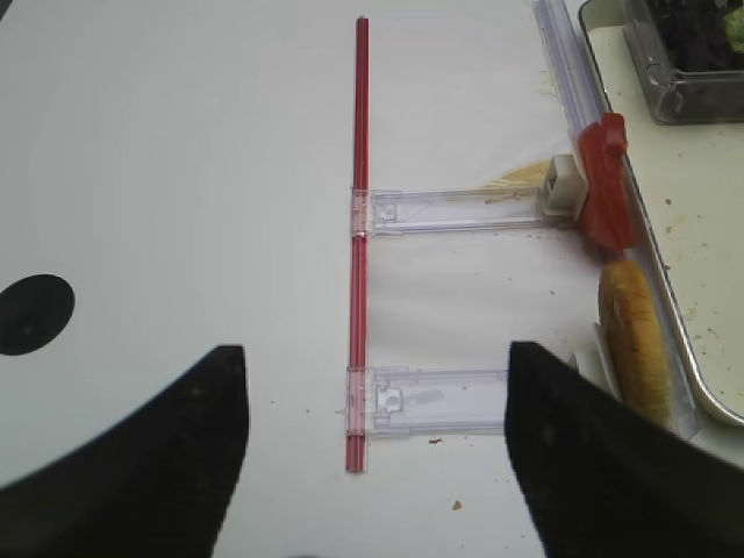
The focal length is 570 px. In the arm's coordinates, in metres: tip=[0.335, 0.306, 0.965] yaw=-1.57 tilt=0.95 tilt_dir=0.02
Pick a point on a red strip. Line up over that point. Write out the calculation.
Red strip: at (360, 264)
Spot straight below the gripper: (387, 527)
Gap right in the image ≈ -0.014 m
Gap up in the image ≈ 0.160 m
Image right, in the arm's axes = (cos(yaw), sin(yaw)) = (cos(-1.57), sin(-1.57)) = (0.001, -1.000)
Image up, in the arm's axes = (-sin(yaw), cos(yaw)) = (1.000, 0.001)
Move = gap right · image right + gap up · image up = -0.014 · (0.001, -1.000) + 0.160 · (1.000, 0.001) = (0.160, 0.014) m
Goal = tip + move = (0.335, 0.306) + (0.160, 0.014) = (0.495, 0.320) m
Distance to move = √(0.160² + 0.014²) = 0.161 m
Lined up before the move (within 0.02 m)? 0.161 ≥ 0.02, so no
